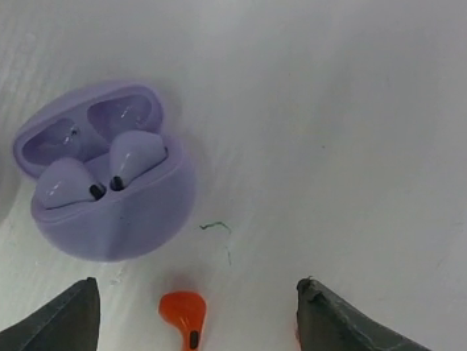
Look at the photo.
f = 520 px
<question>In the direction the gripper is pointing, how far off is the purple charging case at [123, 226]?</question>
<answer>1.5 centimetres.</answer>
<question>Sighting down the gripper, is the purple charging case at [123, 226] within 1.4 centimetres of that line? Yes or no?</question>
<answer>No.</answer>
